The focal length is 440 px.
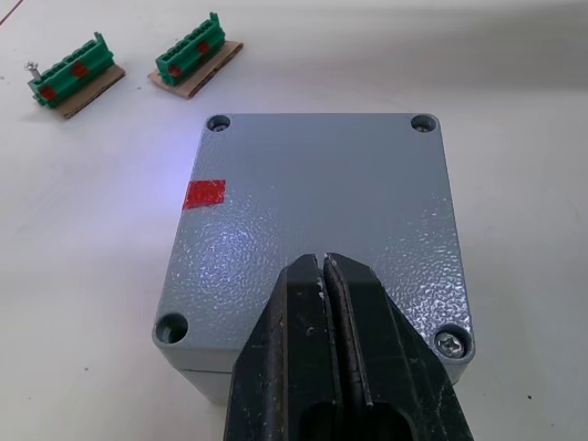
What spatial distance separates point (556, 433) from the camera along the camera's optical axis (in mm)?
132

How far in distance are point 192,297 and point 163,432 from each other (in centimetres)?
6.4

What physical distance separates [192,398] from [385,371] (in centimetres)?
9.9

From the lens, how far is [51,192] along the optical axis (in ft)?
0.642

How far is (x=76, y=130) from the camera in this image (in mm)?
219

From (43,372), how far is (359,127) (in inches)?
5.32

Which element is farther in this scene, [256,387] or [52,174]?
[52,174]

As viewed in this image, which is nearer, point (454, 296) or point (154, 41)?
point (454, 296)

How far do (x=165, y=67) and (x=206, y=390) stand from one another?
0.542 feet

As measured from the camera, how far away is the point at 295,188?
0.117m

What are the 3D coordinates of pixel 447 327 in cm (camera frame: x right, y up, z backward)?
(3.3, -2.3, -9.3)

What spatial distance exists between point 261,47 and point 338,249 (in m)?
0.182

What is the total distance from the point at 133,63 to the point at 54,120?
5.5 cm

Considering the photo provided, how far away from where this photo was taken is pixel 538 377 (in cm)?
14.1

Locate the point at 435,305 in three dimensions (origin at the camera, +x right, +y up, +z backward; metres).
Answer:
(0.031, -0.019, -0.096)

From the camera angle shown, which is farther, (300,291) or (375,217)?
(375,217)

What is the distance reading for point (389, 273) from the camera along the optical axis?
10.1 centimetres

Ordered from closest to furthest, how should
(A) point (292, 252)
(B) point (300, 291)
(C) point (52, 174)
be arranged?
(B) point (300, 291), (A) point (292, 252), (C) point (52, 174)

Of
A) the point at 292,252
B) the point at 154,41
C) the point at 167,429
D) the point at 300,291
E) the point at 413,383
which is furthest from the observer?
the point at 154,41

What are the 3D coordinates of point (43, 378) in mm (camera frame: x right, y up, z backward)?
(-87, -55, -146)

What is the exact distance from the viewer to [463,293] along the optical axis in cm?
9.9

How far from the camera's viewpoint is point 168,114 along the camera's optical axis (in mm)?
222

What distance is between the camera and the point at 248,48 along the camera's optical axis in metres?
0.251
